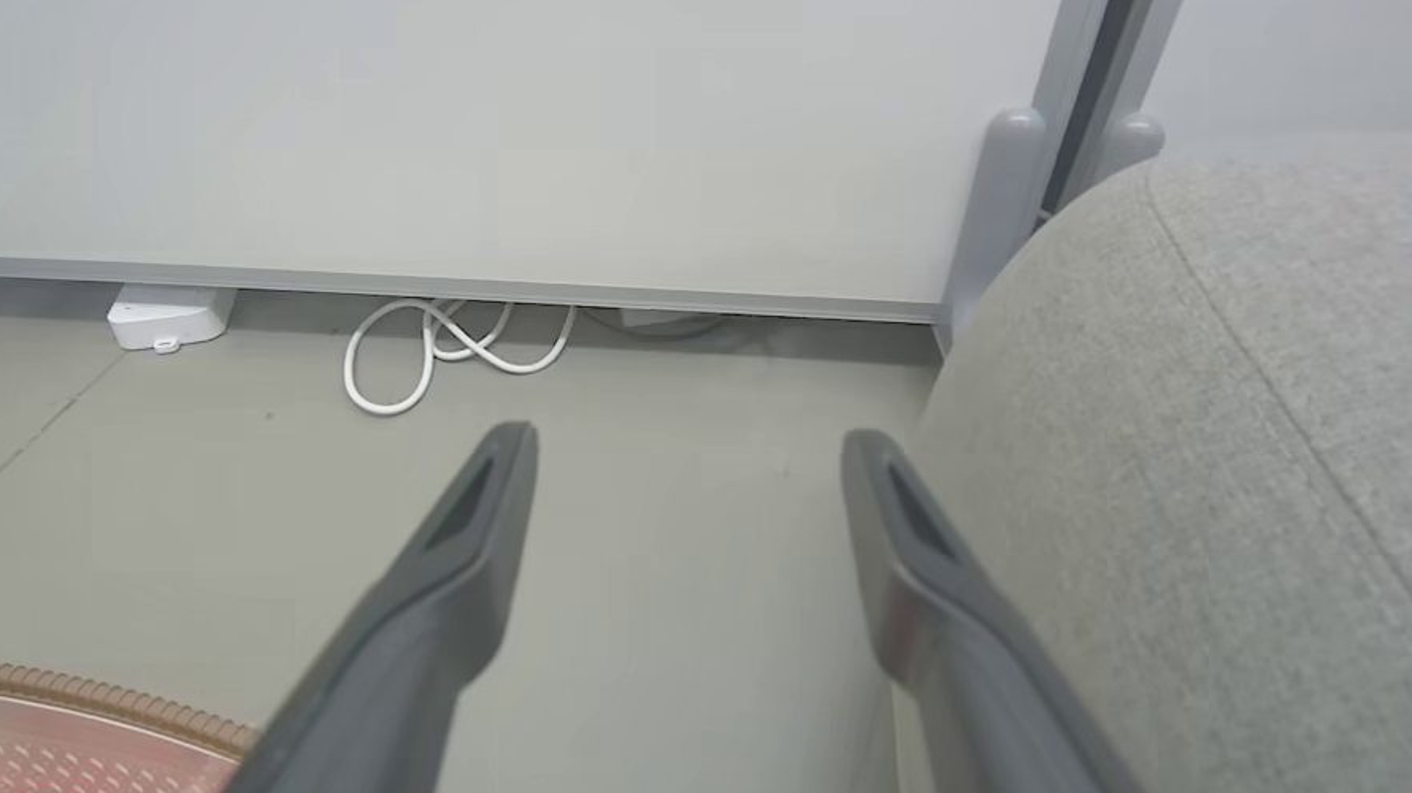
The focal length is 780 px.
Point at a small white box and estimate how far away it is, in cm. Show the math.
Location: (162, 316)
Edge pixels: (107, 316), (227, 322)
Size in pixels = sqrt((227 - 107)^2 + (322 - 316)^2) = 120 px
Actual size: about 10.4 cm
Distance from the camera = focal length * actual size / size in pixels = 780 * 10.4 / 120 = 67.6 cm
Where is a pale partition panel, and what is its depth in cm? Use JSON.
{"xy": [402, 51], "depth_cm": 53.6}
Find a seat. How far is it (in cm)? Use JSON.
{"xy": [1352, 479], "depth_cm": 14.5}
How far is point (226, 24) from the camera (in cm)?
53.1
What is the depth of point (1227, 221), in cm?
21.7
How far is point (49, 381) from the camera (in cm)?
67.9
